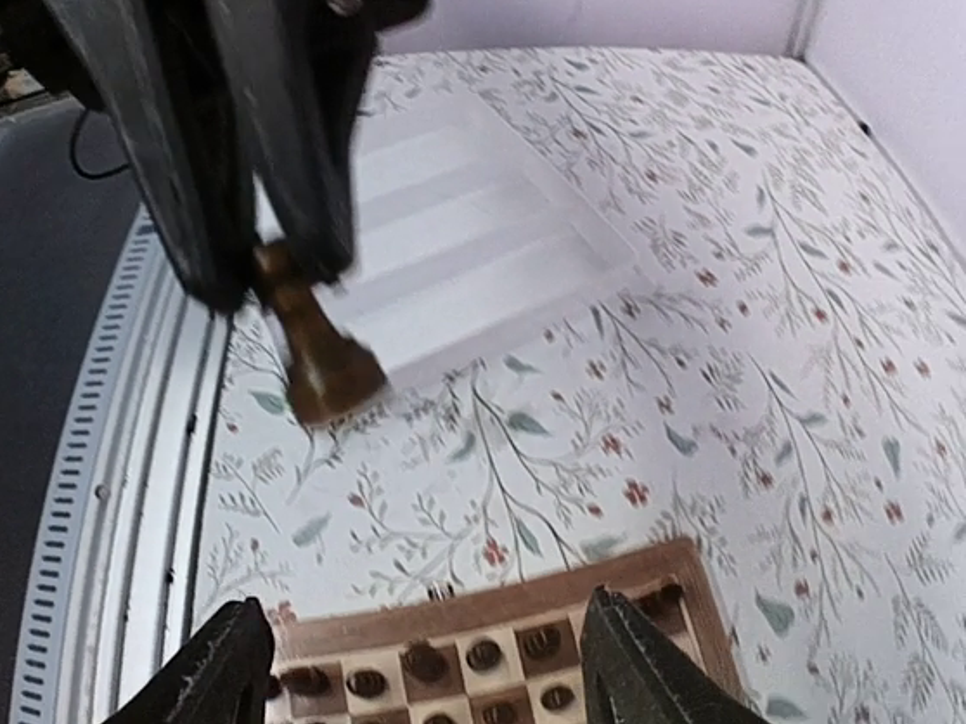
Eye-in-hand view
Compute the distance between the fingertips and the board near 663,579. 9.8 inches
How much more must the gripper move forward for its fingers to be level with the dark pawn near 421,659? 4.3 inches
